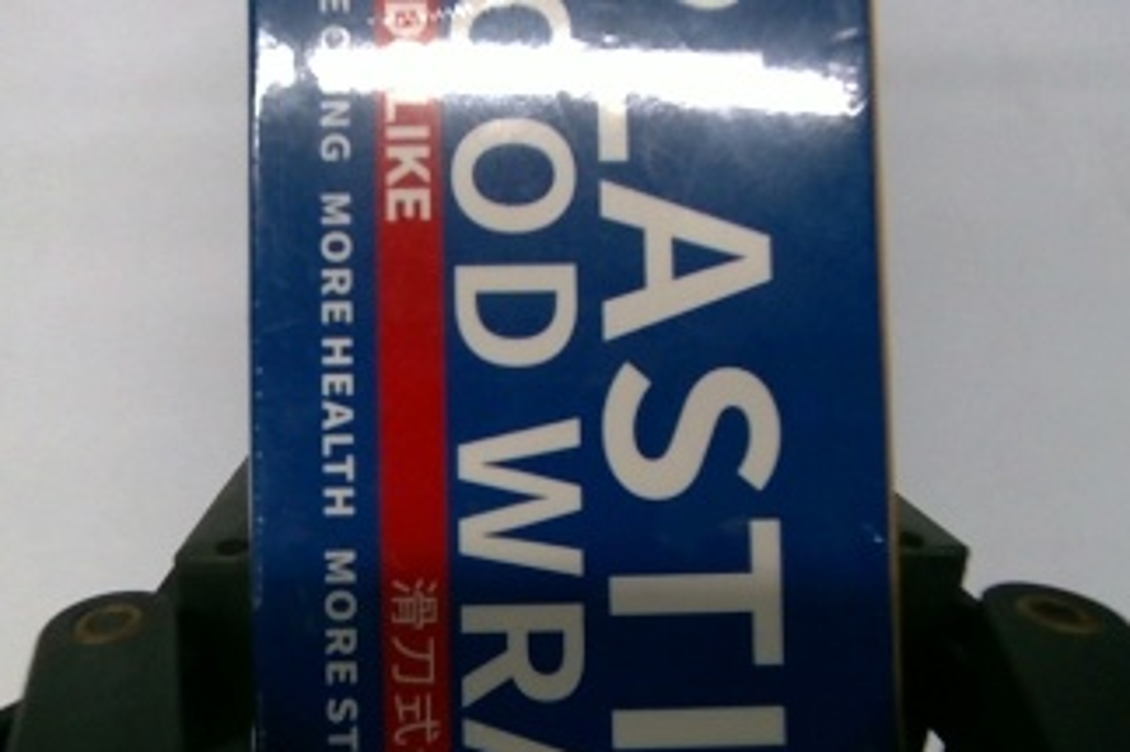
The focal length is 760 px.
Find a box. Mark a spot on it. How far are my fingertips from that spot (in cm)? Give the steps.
Where the fingertips would meet: pixel (531, 463), depth ≈ 11.2 cm
Box: pixel (606, 351), depth ≈ 6.4 cm
Forward = object depth - fingertip depth = 6.4 - 11.2 = -4.8 cm
Right of the fingertips ≈ 0.3 cm
Down from the fingertips ≈ -1.2 cm
Straight-line distance = √(forward² + right² + down²) = √((-4.8)² + 0.3² + (-1.2)²) = 5.0 cm
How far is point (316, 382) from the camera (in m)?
0.063
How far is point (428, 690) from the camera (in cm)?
6.3
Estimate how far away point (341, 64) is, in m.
0.065
